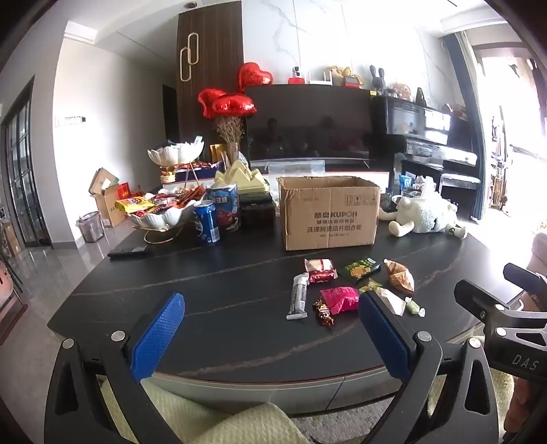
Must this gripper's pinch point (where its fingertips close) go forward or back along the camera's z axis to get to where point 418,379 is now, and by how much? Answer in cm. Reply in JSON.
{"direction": "back", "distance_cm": 8.9}

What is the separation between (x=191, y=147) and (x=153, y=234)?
320 millimetres

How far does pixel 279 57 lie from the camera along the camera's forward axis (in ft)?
4.85

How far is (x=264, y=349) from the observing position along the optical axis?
0.893 ft

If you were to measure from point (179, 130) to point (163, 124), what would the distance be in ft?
6.96

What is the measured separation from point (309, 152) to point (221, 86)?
1.04 m

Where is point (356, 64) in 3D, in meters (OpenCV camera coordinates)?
(0.857, -1.683, 1.474)

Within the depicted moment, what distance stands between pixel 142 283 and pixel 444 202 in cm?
92.2

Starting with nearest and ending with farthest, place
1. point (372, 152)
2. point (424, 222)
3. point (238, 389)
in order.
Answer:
point (238, 389) → point (424, 222) → point (372, 152)

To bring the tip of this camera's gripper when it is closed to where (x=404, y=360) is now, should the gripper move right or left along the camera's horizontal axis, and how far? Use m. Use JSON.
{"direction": "right", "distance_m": 0.051}

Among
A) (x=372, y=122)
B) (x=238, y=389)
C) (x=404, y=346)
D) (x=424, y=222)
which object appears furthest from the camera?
(x=372, y=122)

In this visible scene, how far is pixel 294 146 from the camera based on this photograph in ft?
5.85

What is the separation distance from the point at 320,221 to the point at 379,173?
146.4cm

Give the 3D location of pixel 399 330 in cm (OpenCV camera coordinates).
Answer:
(5.4, 4.1, 6.9)

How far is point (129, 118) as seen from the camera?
7.213ft

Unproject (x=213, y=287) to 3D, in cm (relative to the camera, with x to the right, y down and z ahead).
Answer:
(-11.7, 11.1, 40.4)

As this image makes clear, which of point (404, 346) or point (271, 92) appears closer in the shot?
point (404, 346)

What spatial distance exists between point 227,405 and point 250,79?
6.613ft

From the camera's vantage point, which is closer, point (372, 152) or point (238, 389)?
point (238, 389)

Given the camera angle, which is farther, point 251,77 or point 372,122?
point 372,122

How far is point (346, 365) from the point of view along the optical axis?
0.23 meters

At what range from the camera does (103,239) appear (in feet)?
5.33

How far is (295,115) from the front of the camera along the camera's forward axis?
1.64 meters

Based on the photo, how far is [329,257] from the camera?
47.5 centimetres

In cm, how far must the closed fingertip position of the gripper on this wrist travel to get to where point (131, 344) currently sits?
8.9

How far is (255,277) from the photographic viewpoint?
43.1 centimetres

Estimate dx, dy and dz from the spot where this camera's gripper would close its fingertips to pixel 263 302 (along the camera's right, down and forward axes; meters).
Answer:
(-0.014, 0.091, 0.232)
